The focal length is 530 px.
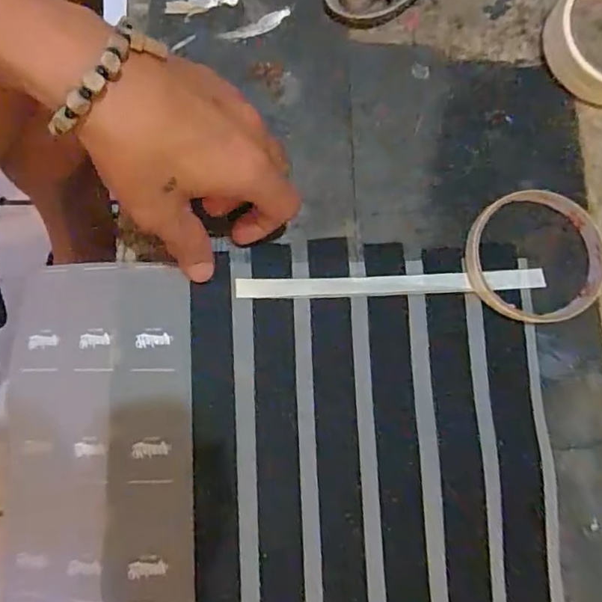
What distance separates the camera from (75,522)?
30.3 cm

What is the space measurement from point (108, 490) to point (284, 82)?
277 millimetres

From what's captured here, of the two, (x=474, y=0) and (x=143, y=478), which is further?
(x=474, y=0)

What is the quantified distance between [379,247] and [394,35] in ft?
0.497

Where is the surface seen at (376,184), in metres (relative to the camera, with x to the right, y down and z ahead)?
(0.049, -0.079, 0.355)

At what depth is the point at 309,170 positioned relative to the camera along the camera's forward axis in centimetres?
34.8

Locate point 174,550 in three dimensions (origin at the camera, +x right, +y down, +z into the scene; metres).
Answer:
(-0.072, 0.137, 0.304)

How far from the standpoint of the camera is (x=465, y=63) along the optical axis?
0.367m

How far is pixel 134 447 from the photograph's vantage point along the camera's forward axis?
1.009ft

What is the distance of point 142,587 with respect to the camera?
0.982 ft

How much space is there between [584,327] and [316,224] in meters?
0.179

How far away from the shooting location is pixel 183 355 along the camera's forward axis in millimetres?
315

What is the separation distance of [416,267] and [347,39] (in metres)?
0.165

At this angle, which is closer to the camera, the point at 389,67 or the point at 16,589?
the point at 16,589

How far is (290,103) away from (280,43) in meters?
0.044

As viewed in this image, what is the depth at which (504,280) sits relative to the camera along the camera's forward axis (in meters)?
0.355

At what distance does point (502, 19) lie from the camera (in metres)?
0.370

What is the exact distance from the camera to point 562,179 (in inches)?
14.44

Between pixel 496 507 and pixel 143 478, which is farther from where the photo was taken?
pixel 496 507

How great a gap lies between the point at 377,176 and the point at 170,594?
278 millimetres

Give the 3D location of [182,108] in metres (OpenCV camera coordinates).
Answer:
(-0.056, -0.091, 0.237)
